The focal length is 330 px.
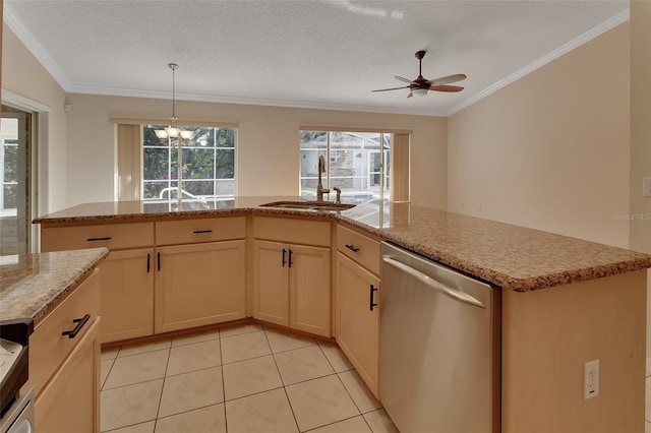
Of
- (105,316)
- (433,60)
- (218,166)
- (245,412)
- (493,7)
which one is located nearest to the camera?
(245,412)

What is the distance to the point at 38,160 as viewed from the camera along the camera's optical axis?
3.89 m

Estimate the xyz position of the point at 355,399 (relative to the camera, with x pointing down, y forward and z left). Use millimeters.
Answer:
(906, 1646, -148)

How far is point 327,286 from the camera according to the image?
2.09 meters

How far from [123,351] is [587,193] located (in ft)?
15.1

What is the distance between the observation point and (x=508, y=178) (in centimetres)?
498

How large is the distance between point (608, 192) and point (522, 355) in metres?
3.63

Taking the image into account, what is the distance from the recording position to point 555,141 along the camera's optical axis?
411 centimetres

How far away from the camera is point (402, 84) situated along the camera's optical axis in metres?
5.01

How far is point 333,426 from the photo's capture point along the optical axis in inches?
58.1

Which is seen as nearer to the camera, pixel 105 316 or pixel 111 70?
pixel 105 316

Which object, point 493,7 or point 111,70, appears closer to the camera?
point 493,7

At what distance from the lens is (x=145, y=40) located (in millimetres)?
3414

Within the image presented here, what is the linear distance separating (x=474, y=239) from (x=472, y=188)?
518 centimetres

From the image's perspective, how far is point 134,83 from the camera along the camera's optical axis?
4.73 meters

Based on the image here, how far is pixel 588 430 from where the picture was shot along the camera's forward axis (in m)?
0.92

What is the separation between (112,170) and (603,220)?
6.43 m

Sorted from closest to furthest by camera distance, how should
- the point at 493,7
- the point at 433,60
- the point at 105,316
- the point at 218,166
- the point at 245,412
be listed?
1. the point at 245,412
2. the point at 105,316
3. the point at 493,7
4. the point at 433,60
5. the point at 218,166

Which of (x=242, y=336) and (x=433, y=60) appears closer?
(x=242, y=336)

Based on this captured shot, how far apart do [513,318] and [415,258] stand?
0.39m

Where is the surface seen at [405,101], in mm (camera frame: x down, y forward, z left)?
(-2039, 5887, -1410)

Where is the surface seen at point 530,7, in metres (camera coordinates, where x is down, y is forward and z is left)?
(-1.88, 2.99, -1.84)

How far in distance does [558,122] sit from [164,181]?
565cm
